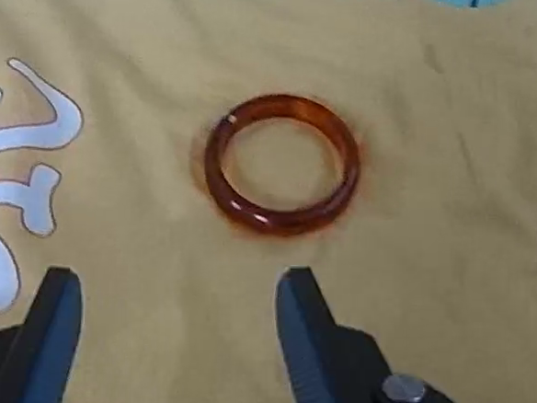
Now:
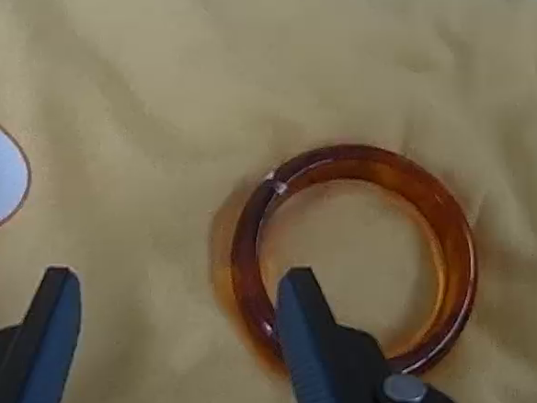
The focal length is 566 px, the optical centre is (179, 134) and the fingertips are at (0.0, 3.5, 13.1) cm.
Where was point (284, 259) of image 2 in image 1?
[237, 164]
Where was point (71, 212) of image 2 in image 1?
[108, 139]
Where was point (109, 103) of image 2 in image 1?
[127, 78]
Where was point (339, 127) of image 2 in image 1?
[271, 86]
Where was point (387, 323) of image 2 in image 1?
[299, 198]
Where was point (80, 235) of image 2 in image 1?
[114, 150]
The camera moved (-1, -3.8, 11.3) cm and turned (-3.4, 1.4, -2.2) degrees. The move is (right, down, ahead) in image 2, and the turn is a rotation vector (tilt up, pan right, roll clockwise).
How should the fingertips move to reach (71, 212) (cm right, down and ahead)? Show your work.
Same point in image 1: (108, 139)
Lens distortion: small
Corrected for the turn = (108, 139) rotated by (3.4, -1.4, 2.2) degrees = (94, 102)
Disparity in y = 102 − 212 = -110 px
Pixels from centre = 102 − 134 = -32 px
Depth = (focal length × move down − pixels from centre × move ahead) / disparity = (566 × (-3.8) − (-32) × 11.3) / (-110) = (-2150.8 − (-361.6)) / (-110) = -1789.2 / (-110) = 16.3 cm
Right of the camera = (x − centre x) × depth / focal length = (71 − 179) × 16.3 / 566 = -3.1 cm
Down from the camera = (y − centre y) × depth / focal length = (212 − 134) × 16.3 / 566 = 2.2 cm
From the fingertips = (right, down, depth) − fingertips = (-3.1, 2.2, 16.3) − (0.0, 3.5, 13.1) = (-3.1, -1.3, 3.2) cm
Between the fingers? no
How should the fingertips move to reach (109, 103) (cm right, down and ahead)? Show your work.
Same point in image 1: (127, 78)
Lens distortion: small
Corrected for the turn = (127, 78) rotated by (3.4, -1.4, 2.2) degrees = (115, 41)
Disparity in y = 41 − 103 = -62 px
Pixels from centre = 41 − 134 = -93 px
Depth = (focal length × move down − pixels from centre × move ahead) / disparity = (566 × (-3.8) − (-93) × 11.3) / (-62) = (-2150.8 − (-1050.9)) / (-62) = -1099.9 / (-62) = 17.7 cm
Right of the camera = (x − centre x) × depth / focal length = (109 − 179) × 17.7 / 566 = -2.2 cm
Down from the camera = (y − centre y) × depth / focal length = (103 − 134) × 17.7 / 566 = -1.0 cm
From the fingertips = (right, down, depth) − fingertips = (-2.2, -1.0, 17.7) − (0.0, 3.5, 13.1) = (-2.2, -4.5, 4.6) cm
Between the fingers? no
